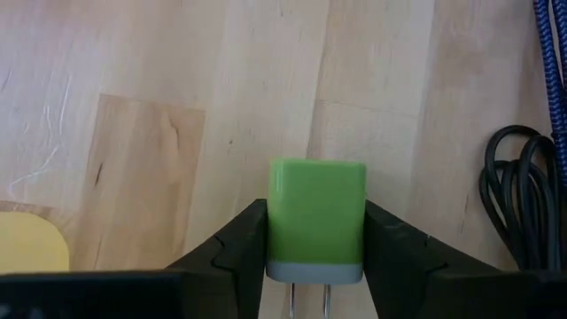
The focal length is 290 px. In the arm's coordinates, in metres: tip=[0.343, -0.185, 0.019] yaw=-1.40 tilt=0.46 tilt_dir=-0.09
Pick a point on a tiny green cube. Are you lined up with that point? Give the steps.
Tiny green cube: at (316, 208)
Going straight down, the gripper lands at: (312, 212)
Offset right in the picture ≈ -0.004 m
Offset up in the picture ≈ 0.003 m
Picture right, in the arm's axes = (cos(yaw), sin(yaw)) = (cos(-1.40), sin(-1.40)) = (0.170, -0.985)
Picture up, in the arm's axes = (-sin(yaw), cos(yaw)) = (0.985, 0.170)
Move = offset right × picture right + offset up × picture up = -0.004 × (0.170, -0.985) + 0.003 × (0.985, 0.170) = (0.002, 0.004) m
Goal = tip + move = (0.343, -0.185) + (0.002, 0.004) = (0.345, -0.181) m
Length of the move = √(0.002² + 0.004²) = 0.004 m
Lined up (within 0.02 m)? 0.004 < 0.02, so yes
